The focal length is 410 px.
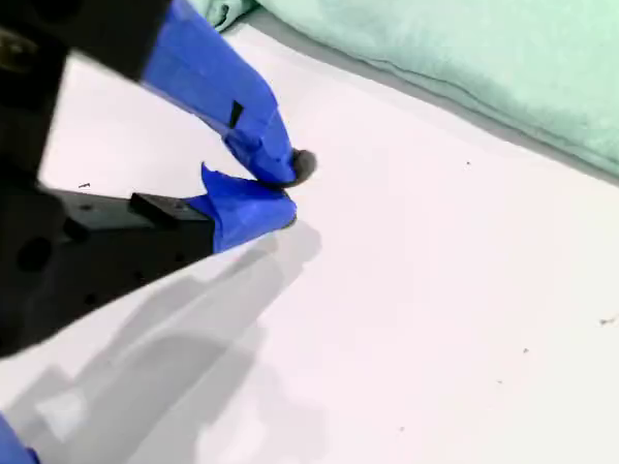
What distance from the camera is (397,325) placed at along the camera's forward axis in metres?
0.11

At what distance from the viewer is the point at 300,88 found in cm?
17.4

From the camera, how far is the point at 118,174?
0.17 meters

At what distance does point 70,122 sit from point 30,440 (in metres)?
0.15

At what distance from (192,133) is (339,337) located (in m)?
0.11

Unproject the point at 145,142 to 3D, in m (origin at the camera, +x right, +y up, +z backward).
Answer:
(-0.072, 0.039, -0.177)

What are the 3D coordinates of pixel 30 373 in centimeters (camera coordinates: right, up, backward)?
(-9.6, -4.9, -13.8)

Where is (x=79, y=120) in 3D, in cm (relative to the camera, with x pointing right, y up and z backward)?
(-11.7, 5.7, -20.6)

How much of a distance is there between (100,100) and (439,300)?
0.19 metres

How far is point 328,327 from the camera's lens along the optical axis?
0.12 meters

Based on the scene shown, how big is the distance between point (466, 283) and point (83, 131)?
0.616 feet

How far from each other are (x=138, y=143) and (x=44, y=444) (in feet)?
0.39

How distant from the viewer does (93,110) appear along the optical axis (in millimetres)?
207

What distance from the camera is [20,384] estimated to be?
0.448 ft

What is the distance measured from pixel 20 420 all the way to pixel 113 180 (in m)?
0.09

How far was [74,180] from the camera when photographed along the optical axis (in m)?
0.18

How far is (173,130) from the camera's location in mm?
175

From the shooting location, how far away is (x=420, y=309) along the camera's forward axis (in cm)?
11.4
